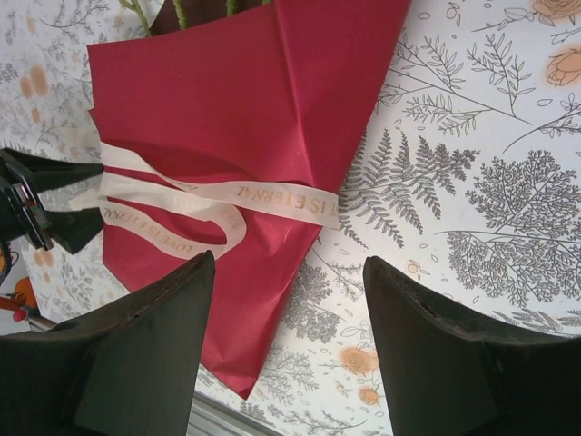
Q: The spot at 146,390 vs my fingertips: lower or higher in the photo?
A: Lower.
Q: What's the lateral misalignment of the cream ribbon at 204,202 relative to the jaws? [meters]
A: Left 0.078 m.
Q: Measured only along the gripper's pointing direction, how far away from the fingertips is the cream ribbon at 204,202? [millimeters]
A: Around 136 mm.
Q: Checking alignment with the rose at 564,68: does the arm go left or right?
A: Right.
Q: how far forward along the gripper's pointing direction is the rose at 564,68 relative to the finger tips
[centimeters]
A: Around 11.4 cm.
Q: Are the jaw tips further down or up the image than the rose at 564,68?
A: Down.
